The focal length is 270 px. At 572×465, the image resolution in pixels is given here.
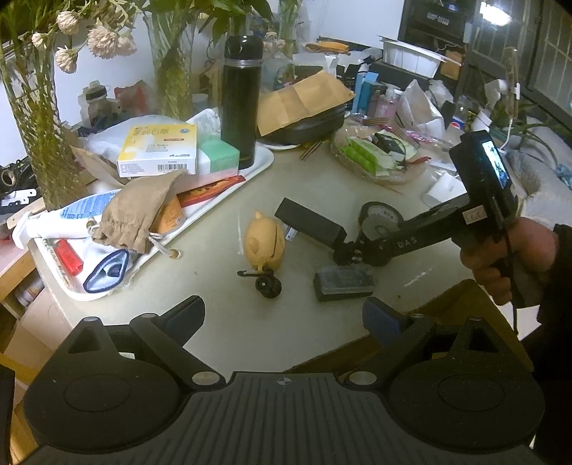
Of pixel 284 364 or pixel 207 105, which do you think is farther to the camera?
pixel 207 105

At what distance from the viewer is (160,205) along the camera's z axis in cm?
28.0

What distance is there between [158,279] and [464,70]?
1.551m

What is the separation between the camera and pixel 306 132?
1.673ft

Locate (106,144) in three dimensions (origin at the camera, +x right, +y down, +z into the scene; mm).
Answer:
(-286, -151, 341)

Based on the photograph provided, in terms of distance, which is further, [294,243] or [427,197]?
[427,197]

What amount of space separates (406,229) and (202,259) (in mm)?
240

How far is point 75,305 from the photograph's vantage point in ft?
0.807

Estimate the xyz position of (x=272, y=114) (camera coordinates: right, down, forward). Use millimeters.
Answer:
(-22, -237, 474)

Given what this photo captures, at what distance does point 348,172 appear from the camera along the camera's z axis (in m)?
0.510

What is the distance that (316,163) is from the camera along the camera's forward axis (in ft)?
1.727

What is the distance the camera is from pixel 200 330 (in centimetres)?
25.9

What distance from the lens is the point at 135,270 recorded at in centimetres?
27.5

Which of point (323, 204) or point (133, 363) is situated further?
point (323, 204)

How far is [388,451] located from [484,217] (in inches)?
8.54

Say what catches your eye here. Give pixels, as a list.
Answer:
- clear dark case (344, 282)

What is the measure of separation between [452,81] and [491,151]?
1297 mm

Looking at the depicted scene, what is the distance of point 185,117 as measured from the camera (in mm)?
444
